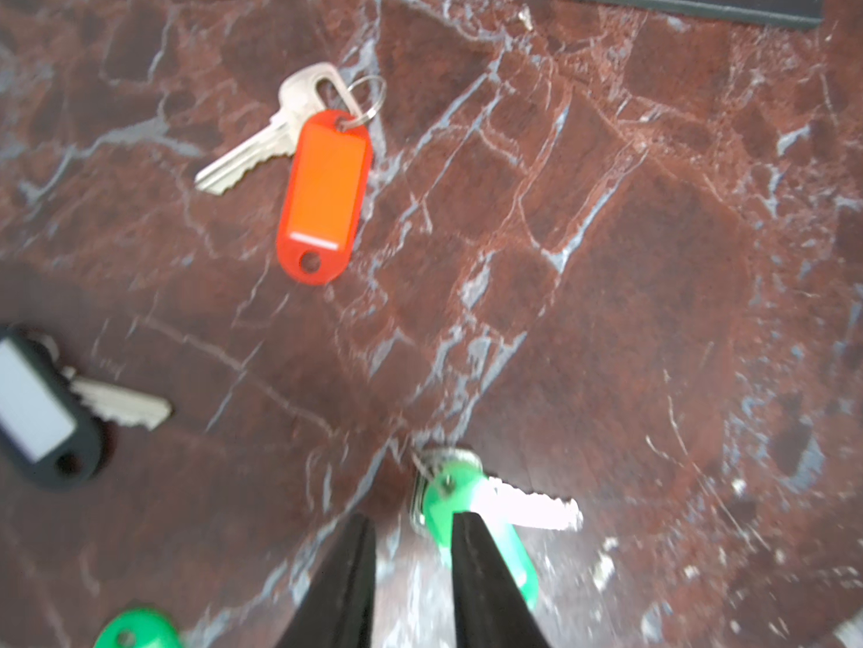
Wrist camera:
> How far away is the orange-tagged key at (326, 198) from the hand's fingertips?
A: 9 centimeters
B: 37 centimeters
C: 18 centimeters
A
